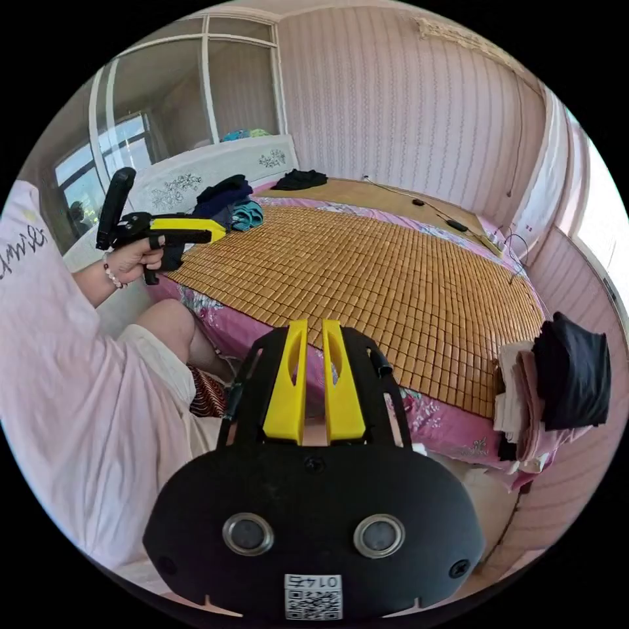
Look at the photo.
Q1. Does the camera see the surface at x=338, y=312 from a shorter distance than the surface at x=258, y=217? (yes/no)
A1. yes

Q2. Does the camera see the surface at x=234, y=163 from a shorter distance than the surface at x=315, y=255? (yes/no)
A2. no

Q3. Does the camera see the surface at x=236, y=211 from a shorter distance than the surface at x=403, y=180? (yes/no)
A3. yes

